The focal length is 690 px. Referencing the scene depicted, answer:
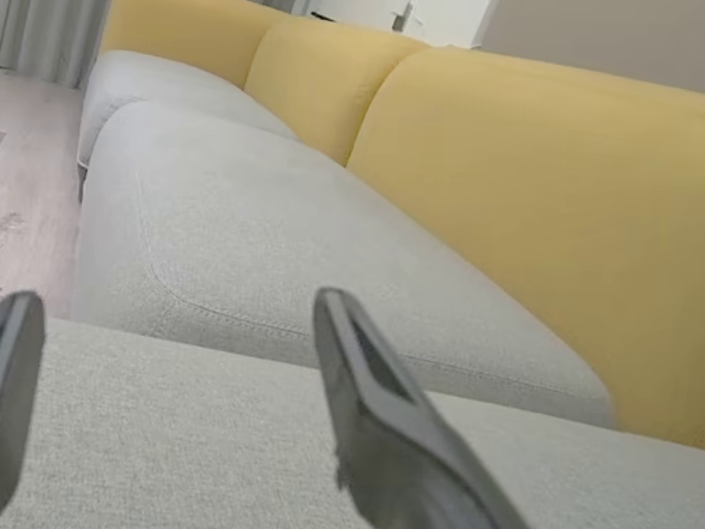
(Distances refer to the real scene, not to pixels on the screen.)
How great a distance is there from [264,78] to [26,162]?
39.23 inches

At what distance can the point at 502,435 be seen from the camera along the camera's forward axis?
0.494m

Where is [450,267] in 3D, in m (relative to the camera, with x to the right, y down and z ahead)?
(0.120, 0.003, 0.957)

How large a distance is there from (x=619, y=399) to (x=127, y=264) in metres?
0.586

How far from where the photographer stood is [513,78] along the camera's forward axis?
4.296 ft

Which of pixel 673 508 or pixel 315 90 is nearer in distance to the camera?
pixel 673 508

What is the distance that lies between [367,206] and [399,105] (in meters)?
0.536

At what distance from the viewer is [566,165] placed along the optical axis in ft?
3.555

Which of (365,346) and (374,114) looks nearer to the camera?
(365,346)

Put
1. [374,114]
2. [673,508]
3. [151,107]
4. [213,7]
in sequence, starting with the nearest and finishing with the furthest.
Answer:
[673,508] → [151,107] → [374,114] → [213,7]

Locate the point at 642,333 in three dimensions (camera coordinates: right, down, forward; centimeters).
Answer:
(32.1, 7.9, 89.1)

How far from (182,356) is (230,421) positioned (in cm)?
8.6

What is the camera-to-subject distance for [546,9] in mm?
1770

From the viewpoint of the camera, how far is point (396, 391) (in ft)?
0.295

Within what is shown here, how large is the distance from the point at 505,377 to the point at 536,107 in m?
0.590

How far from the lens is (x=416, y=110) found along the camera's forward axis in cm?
152.7

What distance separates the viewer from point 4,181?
65.96 inches

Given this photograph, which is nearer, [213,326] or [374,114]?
[213,326]

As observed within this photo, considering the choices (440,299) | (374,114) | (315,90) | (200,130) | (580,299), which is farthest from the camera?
(315,90)

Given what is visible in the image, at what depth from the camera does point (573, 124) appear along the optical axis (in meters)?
1.102

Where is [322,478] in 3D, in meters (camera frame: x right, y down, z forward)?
(-0.015, 0.105, 0.345)

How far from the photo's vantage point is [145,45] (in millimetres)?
2673

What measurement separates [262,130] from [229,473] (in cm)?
146.0
